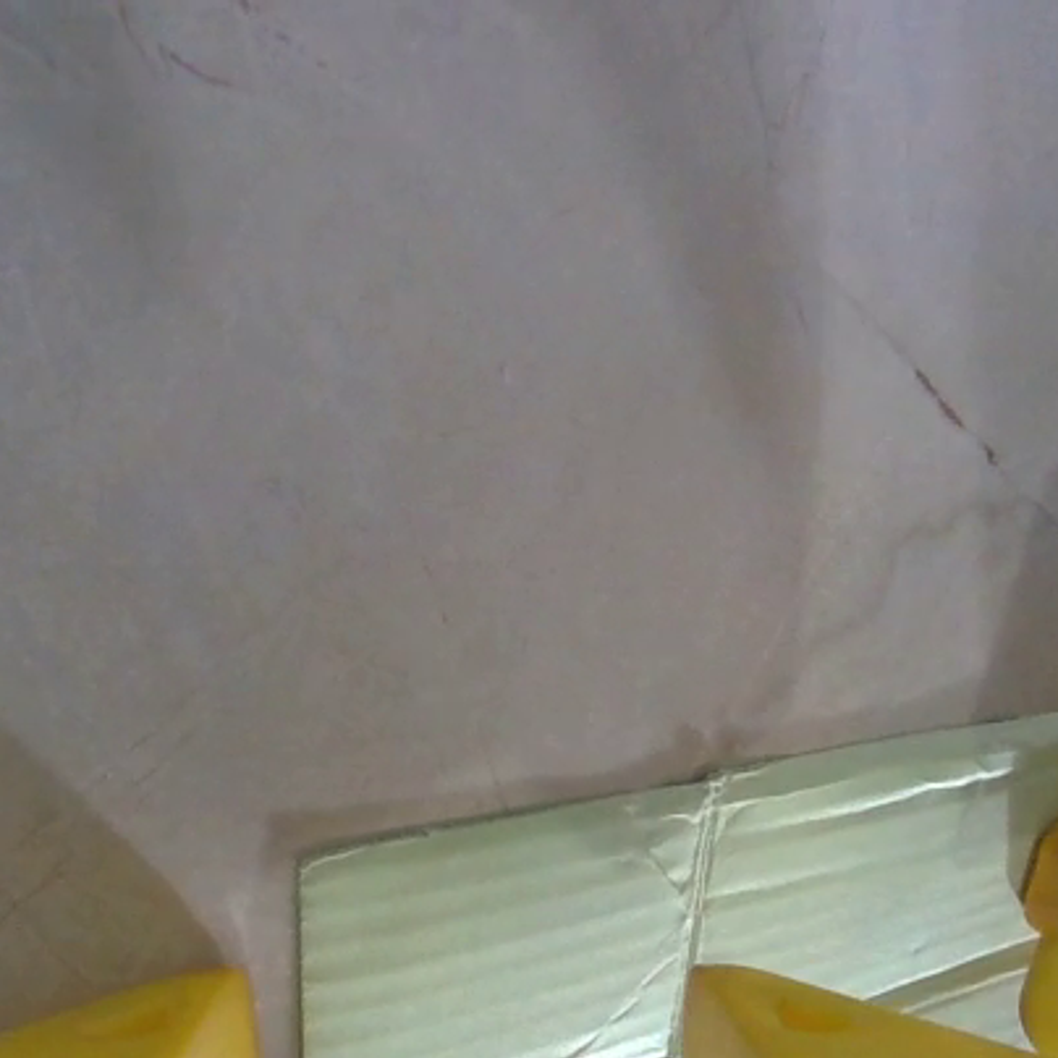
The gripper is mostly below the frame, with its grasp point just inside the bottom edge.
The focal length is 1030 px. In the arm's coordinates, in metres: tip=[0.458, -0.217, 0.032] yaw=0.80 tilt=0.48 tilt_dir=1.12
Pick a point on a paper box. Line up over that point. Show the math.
Paper box: pixel (501, 957)
Where the gripper would land: (421, 961)
Gap right in the image ≈ 0.008 m
Gap up in the image ≈ -0.002 m
Image right, in the arm's axes = (cos(yaw), sin(yaw)) = (cos(0.80), sin(0.80)) = (0.697, 0.717)
Image up, in the arm's axes = (-sin(yaw), cos(yaw)) = (-0.717, 0.697)
Move = gap right × image right + gap up × image up = 0.008 × (0.697, 0.717) + (-0.002) × (-0.717, 0.697) = (0.007, 0.004) m
Goal = tip + move = (0.458, -0.217) + (0.007, 0.004) = (0.465, -0.213) m
Length of the move = √(0.007² + 0.004²) = 0.008 m
Lined up already (within 0.02 m)? 0.008 < 0.02, so yes
